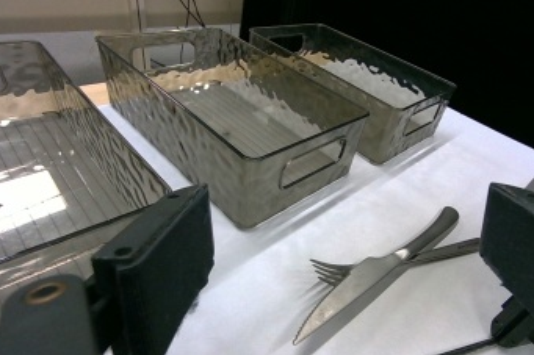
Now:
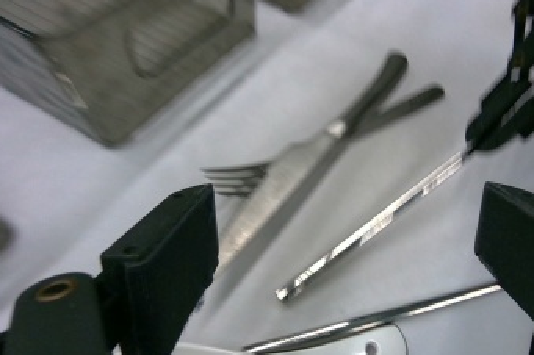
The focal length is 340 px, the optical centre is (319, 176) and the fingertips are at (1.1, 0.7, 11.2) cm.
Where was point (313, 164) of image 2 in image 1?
[382, 275]
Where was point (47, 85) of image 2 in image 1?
[226, 182]
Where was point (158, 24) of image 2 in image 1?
[300, 159]
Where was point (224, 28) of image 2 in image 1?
[332, 168]
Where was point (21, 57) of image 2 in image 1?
[220, 163]
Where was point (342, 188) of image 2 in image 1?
[400, 299]
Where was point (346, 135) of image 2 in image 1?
[408, 259]
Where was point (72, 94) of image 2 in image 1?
[243, 192]
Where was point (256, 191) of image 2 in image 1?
[341, 283]
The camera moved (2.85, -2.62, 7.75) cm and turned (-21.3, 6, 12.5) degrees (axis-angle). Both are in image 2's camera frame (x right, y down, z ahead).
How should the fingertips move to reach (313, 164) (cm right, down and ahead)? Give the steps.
Match in image 1: (382, 275)
Lens distortion: small
With the camera's turn undone = (382, 275) rotated by (21.3, -6, -12.5) degrees = (350, 135)
Parallax in x = 350 - 313 = 37 px
Pixels from centre = 350 - 319 = 31 px
Depth = (focal length * move right - pixels from centre * move ahead) / parallax = (340 * 2.85 - 31 * 7.75) / 37 = (969 - 240.25) / 37 = 728.75 / 37 = 19.7 cm
Right of the camera = (x - centre x) * depth / focal length = (313 - 319) * 19.7 / 340 = -0.3 cm
Down from the camera = (y - centre y) * depth / focal length = (164 - 176) * 19.7 / 340 = -0.7 cm
From the fingertips = (right, down, depth) - fingertips = (-0.3, -0.7, 19.7) - (1.1, 0.7, 11.2) = (-1.4, -1.4, 8.5) cm
Would the fingertips close on that exact spot? no
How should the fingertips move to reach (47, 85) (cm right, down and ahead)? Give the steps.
Match in image 1: (226, 182)
Lens distortion: small
With the camera's turn undone = (226, 182) rotated by (21.3, -6, -12.5) degrees = (169, 76)
Parallax in x = 169 - 47 = 122 px
Pixels from centre = 169 - 319 = -150 px
Depth = (focal length * move right - pixels from centre * move ahead) / parallax = (340 * 2.85 - (-150) * 7.75) / 122 = (969 - (-1162.5)) / 122 = 2131.5 / 122 = 17.5 cm
Right of the camera ~ -14.2 cm
Down from the camera ~ -4.8 cm
From the fingertips = (right, down, depth) - fingertips = (-14.2, -4.8, 17.5) - (1.1, 0.7, 11.2) = (-15.3, -5.5, 6.3) cm
Would the fingertips close on that exact spot? no
